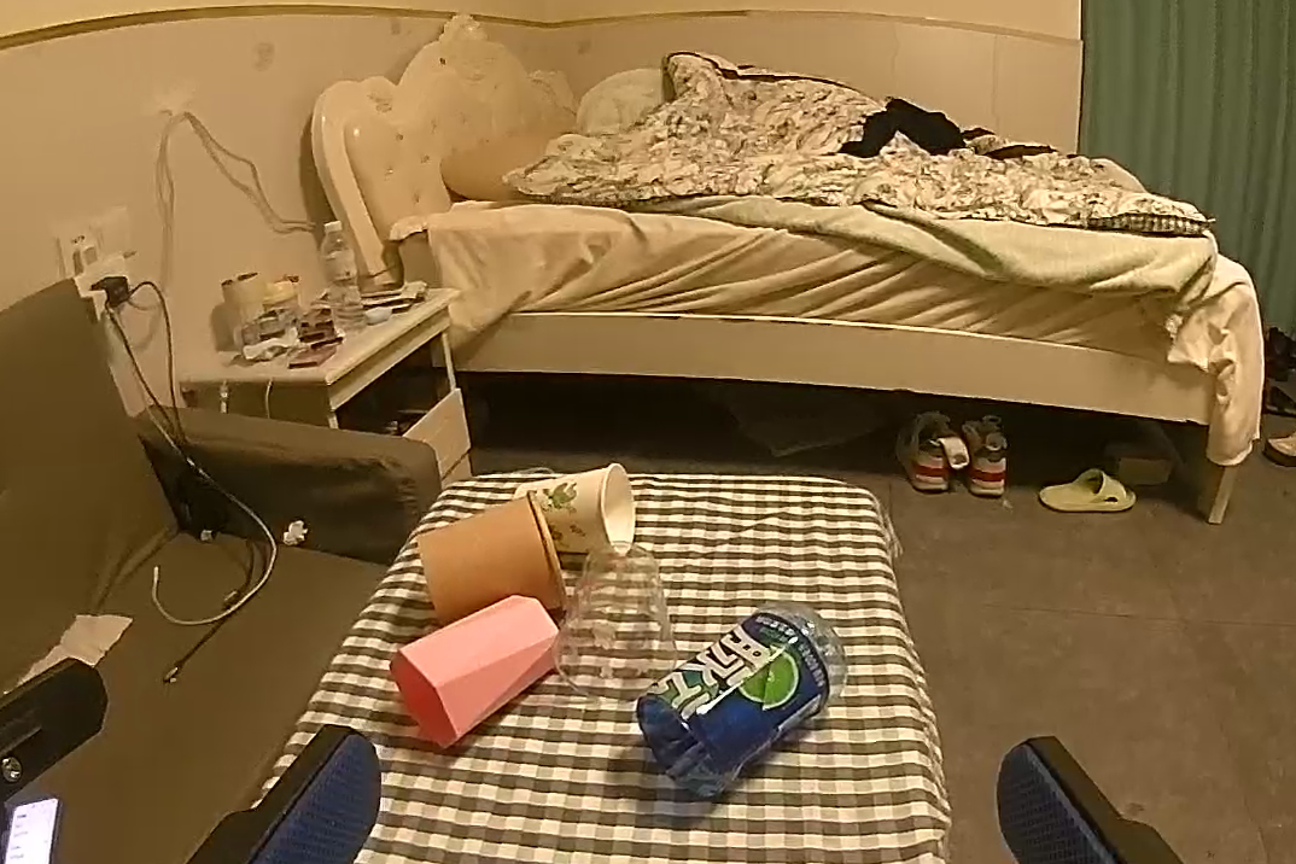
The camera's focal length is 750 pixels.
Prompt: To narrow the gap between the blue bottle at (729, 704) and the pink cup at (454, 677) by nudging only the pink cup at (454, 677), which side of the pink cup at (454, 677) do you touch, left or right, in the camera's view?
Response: left

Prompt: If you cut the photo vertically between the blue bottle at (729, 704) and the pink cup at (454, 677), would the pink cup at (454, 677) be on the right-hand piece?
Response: no

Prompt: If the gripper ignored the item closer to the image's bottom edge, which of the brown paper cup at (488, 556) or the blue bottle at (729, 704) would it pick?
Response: the brown paper cup

